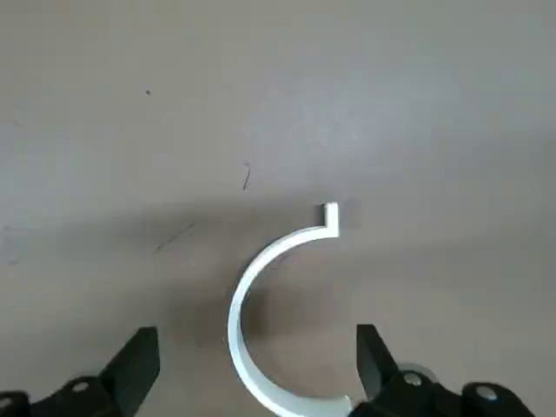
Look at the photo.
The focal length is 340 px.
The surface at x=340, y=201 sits 26.0cm from the camera.
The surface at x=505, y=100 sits 25.4cm from the camera.
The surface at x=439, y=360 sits 27.2cm from the camera.
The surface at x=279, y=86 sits 25.2cm from the camera.
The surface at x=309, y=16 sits 24.8cm from the camera.
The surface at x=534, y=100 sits 25.4cm from the camera.
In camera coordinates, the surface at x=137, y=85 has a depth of 25.1cm.
